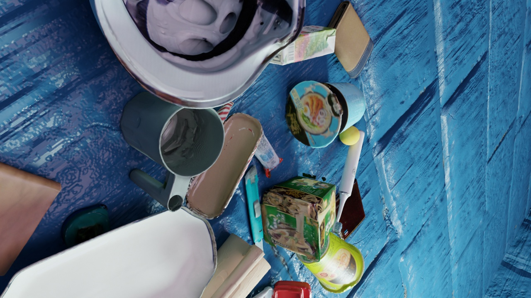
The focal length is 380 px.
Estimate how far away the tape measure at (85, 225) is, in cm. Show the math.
Opposite edges: (61, 234), (108, 214)
True size across the line of sight ≈ 6.0 cm
Size in the image = √((108 - 61)² + (234 - 214)²) = 51 px
Distance = focal length × true size / size in the image = 380 × 6.0 / 51 = 44.7 cm
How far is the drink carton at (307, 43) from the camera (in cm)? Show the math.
Opposite edges: (270, 61), (335, 45)
True size across the line of sight ≈ 10.3 cm
Size in the image = √((335 - 270)² + (61 - 45)²) = 67 px
Distance = focal length × true size / size in the image = 380 × 10.3 / 67 = 58.4 cm
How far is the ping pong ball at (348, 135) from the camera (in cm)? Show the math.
Opposite edges: (341, 142), (358, 130)
True size across the line of sight ≈ 4.2 cm
Size in the image = √((358 - 341)² + (142 - 130)²) = 21 px
Distance = focal length × true size / size in the image = 380 × 4.2 / 21 = 76.0 cm
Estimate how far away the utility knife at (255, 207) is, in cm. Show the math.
Opposite edges: (254, 165), (262, 250)
True size across the line of sight ≈ 14.9 cm
Size in the image = √((262 - 254)² + (250 - 165)²) = 85 px
Distance = focal length × true size / size in the image = 380 × 14.9 / 85 = 66.6 cm
